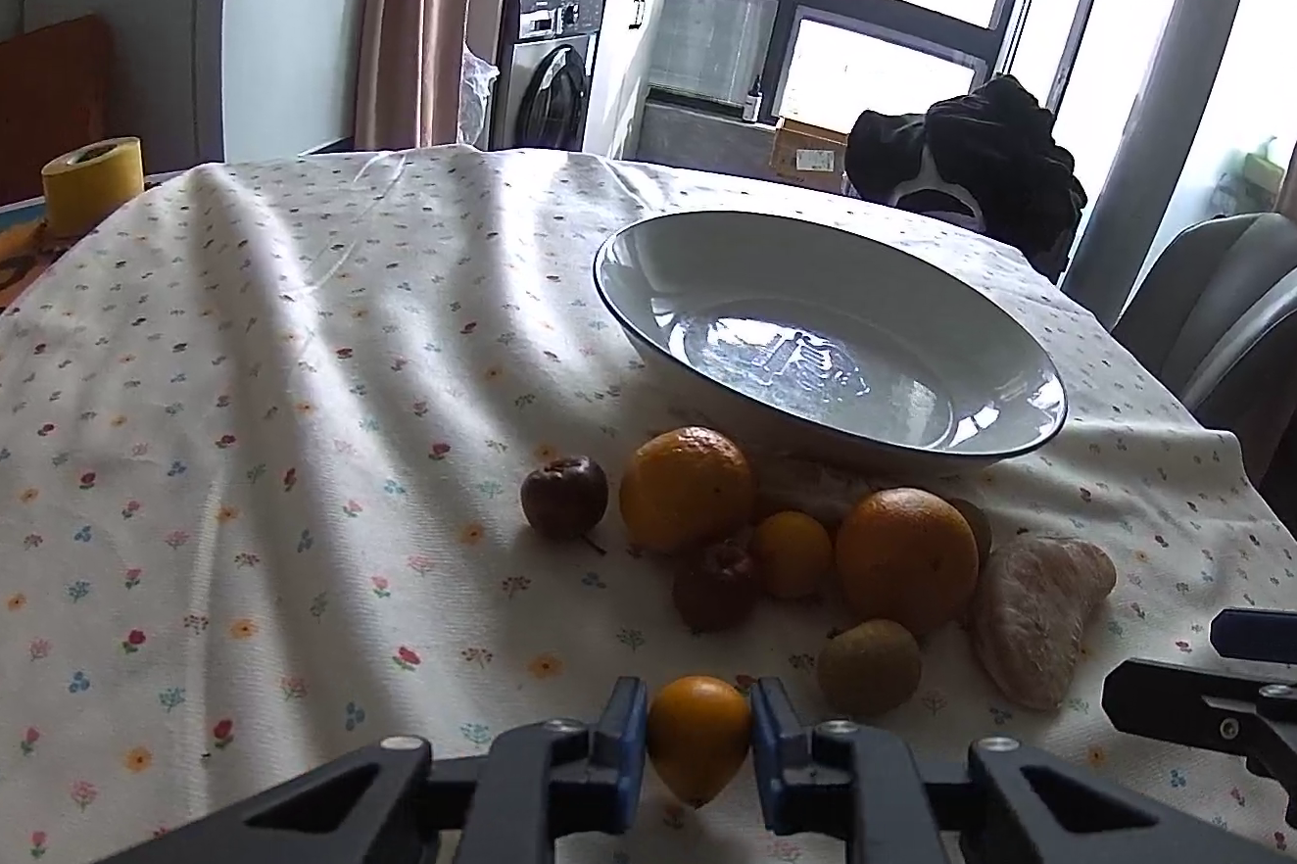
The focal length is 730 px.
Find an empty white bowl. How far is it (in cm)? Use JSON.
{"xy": [1003, 415], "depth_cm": 29.3}
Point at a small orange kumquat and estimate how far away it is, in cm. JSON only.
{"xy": [696, 731], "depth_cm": 12.7}
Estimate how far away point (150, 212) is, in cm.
33.0
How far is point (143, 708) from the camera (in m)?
0.14
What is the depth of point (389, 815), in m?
0.07
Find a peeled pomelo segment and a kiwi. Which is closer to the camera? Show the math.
Peeled pomelo segment: at (1038, 618), depth ≈ 20.8 cm
Kiwi: at (870, 666), depth ≈ 18.1 cm
Comparison: 18.1 < 20.8
Closer to the camera: kiwi
